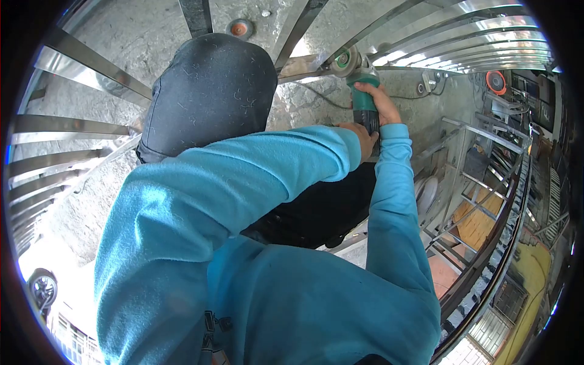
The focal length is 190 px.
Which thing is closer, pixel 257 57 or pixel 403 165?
pixel 257 57

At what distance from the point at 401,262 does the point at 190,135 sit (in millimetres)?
335

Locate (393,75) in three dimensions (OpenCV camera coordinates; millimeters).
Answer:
(446, -489, 660)

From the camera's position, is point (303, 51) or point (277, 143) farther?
point (303, 51)

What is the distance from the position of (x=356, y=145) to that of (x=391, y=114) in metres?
0.205

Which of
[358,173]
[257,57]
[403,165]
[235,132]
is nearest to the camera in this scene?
[257,57]

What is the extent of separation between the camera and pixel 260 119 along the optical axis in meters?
0.176

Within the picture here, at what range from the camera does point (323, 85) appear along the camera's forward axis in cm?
60.4

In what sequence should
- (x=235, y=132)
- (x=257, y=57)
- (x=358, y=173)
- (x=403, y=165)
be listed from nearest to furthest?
(x=257, y=57), (x=235, y=132), (x=403, y=165), (x=358, y=173)

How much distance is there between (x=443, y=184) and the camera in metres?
1.348

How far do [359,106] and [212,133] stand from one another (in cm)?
34.5

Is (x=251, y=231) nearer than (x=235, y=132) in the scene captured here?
No

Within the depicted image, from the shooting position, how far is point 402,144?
0.356 m

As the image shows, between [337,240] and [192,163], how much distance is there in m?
0.448

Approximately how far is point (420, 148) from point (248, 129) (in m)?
1.128

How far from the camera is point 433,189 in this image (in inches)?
42.50

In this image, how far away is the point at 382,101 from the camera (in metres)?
0.346

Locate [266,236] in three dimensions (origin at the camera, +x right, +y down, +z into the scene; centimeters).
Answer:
(-6.3, 11.4, 39.1)

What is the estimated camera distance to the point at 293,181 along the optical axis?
18.4 cm

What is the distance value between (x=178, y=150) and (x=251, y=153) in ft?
0.232

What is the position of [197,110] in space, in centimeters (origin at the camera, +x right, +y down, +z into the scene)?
(-8.0, -6.0, 13.0)

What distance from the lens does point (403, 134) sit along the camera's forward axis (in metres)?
0.360

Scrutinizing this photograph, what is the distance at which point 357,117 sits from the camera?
393mm
